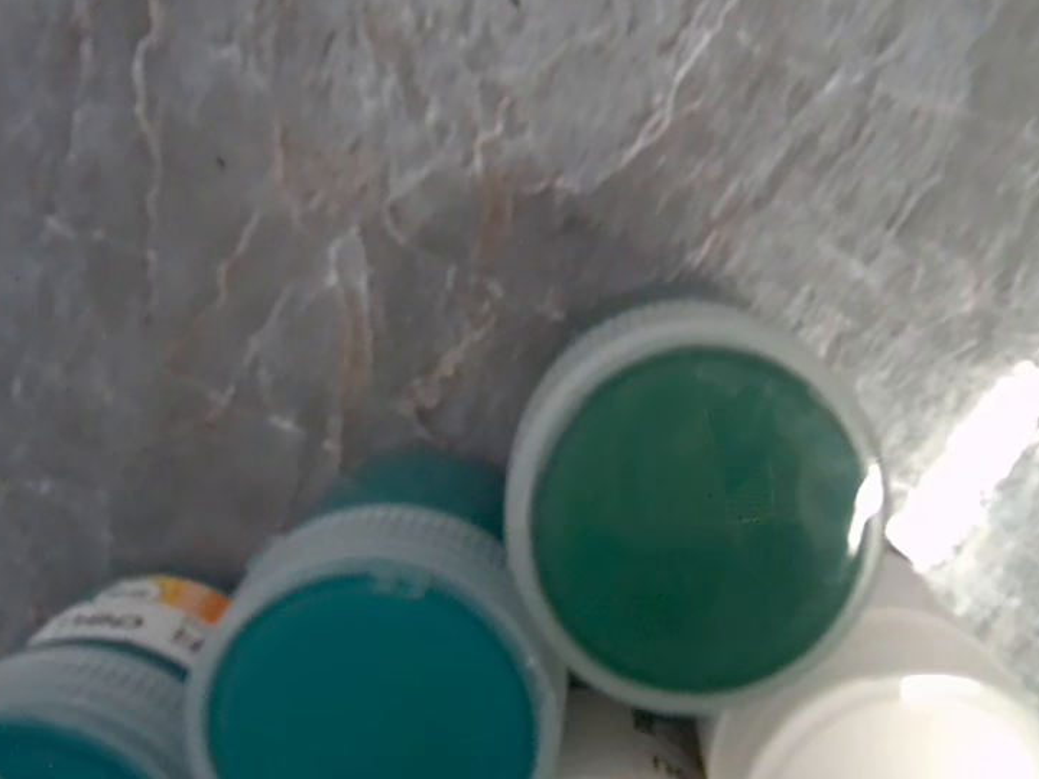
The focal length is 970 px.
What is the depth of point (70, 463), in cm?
11.2
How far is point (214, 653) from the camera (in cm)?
8.4
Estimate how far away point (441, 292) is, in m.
0.11
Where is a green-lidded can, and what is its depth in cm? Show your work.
Location: (697, 502)
Edges: (541, 383), (838, 638)
Apparent span = sqrt((838 - 541)**2 + (638 - 383)**2) = 391 px
Real span ~ 3.4 cm
Distance from the camera = focal length * real span / apparent span = 970 * 3.4 / 391 = 8.4 cm
